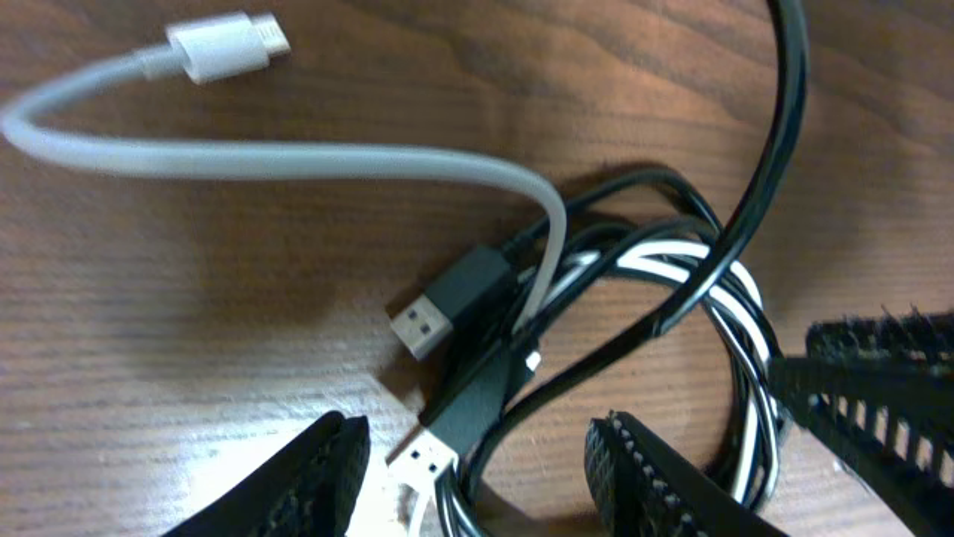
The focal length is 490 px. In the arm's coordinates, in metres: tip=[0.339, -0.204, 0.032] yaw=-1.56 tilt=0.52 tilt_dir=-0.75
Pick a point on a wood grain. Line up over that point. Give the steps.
Wood grain: pixel (197, 293)
Spot straight below the gripper: (428, 385)
Gap right in the picture ~ -0.054 m
Gap up in the picture ~ 0.026 m
Picture right, in the arm's axes = (cos(yaw), sin(yaw)) = (cos(-1.56), sin(-1.56)) = (0.011, -1.000)
Picture up, in the arm's axes = (-sin(yaw), cos(yaw)) = (1.000, 0.011)
Move = gap right * picture right + gap up * picture up = -0.054 * (0.011, -1.000) + 0.026 * (1.000, 0.011) = (0.025, 0.054) m
New position = tip + move = (0.339, -0.204) + (0.025, 0.054) = (0.364, -0.150) m
Distance to move = sqrt(0.025**2 + 0.054**2) = 0.060 m
Already lined up (within 0.02 m)? 0.060 >= 0.02, so no
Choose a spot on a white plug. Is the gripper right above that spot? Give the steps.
White plug: pixel (227, 44)
Spot straight below the gripper: (428, 385)
Gap right in the picture ~ -0.045 m
Gap up in the picture ~ 0.080 m
Picture right, in the arm's axes = (cos(yaw), sin(yaw)) = (cos(-1.56), sin(-1.56)) = (0.011, -1.000)
Picture up, in the arm's axes = (-sin(yaw), cos(yaw)) = (1.000, 0.011)
Move = gap right * picture right + gap up * picture up = -0.045 * (0.011, -1.000) + 0.080 * (1.000, 0.011) = (0.080, 0.046) m
New position = tip + move = (0.339, -0.204) + (0.080, 0.046) = (0.419, -0.158) m
Distance to move = sqrt(0.080**2 + 0.046**2) = 0.092 m
Lined up (within 0.02 m)? 0.092 >= 0.02, so no
